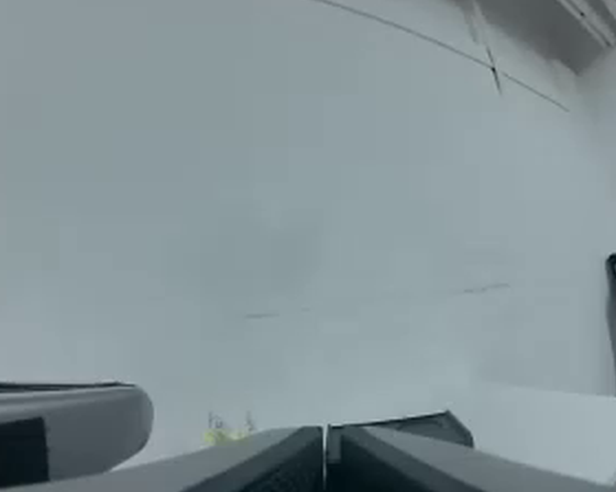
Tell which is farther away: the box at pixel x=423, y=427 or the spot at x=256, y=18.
the spot at x=256, y=18

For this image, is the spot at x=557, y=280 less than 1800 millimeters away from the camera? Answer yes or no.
yes

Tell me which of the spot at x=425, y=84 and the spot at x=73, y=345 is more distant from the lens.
the spot at x=425, y=84

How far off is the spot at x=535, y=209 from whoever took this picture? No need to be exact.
1275 millimeters

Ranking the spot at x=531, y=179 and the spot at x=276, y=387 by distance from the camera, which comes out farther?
the spot at x=531, y=179

